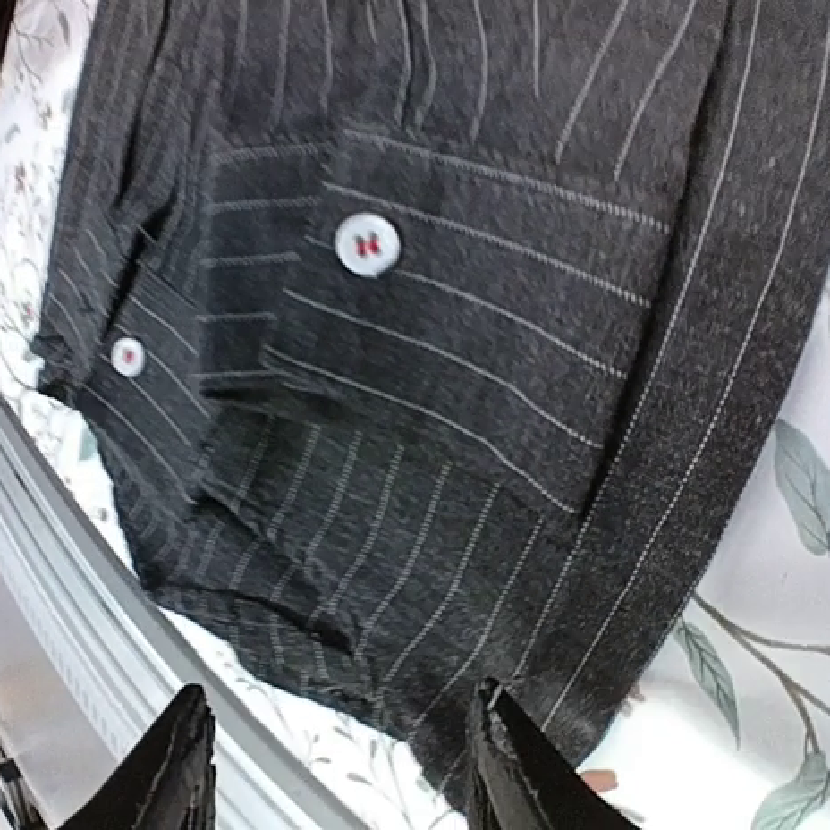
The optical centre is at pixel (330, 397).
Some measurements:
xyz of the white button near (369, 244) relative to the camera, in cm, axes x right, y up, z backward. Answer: 0.7, 2.8, -11.1
